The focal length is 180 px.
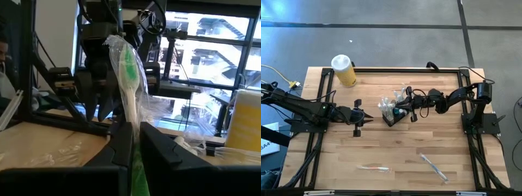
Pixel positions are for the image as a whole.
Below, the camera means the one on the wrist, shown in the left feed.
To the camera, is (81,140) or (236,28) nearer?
(81,140)

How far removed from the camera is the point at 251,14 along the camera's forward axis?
2894 mm

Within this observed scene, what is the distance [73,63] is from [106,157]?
3.240 m

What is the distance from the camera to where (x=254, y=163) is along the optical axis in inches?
14.08

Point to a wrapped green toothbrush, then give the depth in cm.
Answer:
(128, 77), 11.4 cm

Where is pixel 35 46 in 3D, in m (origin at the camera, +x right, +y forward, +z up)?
(-0.301, 0.538, 0.164)

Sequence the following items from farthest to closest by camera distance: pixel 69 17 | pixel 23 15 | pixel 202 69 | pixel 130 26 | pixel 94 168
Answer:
pixel 202 69 → pixel 69 17 → pixel 23 15 → pixel 130 26 → pixel 94 168

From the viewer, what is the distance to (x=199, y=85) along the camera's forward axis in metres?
3.222

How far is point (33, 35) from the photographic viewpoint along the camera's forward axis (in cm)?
52.6

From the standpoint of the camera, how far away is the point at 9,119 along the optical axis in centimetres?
51.3

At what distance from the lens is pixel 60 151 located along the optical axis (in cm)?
43.6

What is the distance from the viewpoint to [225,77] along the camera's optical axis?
10.272ft

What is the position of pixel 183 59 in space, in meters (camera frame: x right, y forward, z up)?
(0.967, 3.239, 0.706)

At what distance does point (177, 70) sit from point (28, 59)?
3.007 meters

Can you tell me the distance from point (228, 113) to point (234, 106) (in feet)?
6.198

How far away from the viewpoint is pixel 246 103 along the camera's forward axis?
36.5 centimetres

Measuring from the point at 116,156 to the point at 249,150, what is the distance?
39.6cm

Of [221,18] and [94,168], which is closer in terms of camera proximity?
[94,168]
